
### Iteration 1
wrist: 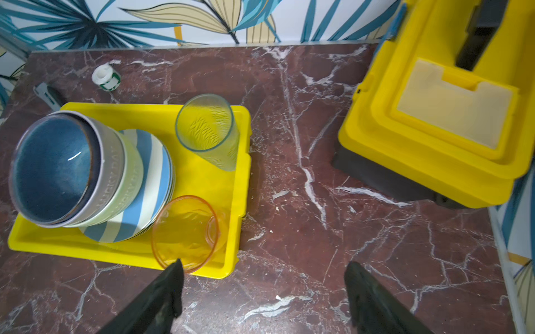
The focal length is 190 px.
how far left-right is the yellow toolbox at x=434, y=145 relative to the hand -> 17.2 cm right
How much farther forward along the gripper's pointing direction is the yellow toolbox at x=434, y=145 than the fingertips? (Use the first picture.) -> roughly 11.0 cm

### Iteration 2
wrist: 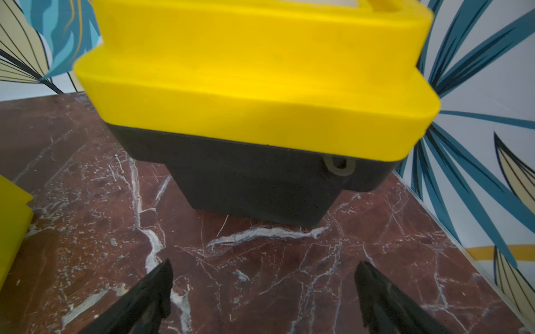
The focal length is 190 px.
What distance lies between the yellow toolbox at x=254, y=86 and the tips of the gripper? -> roughly 8.2 cm
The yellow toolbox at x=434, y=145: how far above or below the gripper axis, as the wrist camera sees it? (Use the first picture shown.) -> 1.9 cm up
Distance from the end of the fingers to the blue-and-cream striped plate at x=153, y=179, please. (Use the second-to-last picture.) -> roughly 33.2 cm
